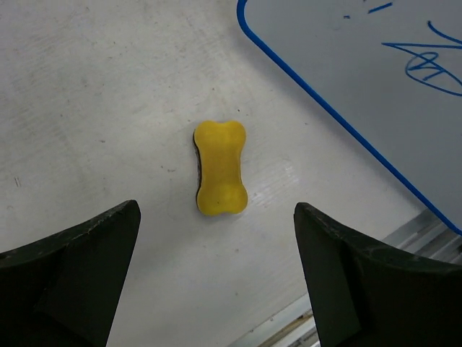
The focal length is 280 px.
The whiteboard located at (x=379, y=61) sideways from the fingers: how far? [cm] right: 15 cm
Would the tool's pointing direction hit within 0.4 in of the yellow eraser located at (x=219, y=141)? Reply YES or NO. NO
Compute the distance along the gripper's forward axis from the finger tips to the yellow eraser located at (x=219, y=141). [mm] roughly 75 mm
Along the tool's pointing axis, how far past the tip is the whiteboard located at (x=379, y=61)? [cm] roughly 17 cm
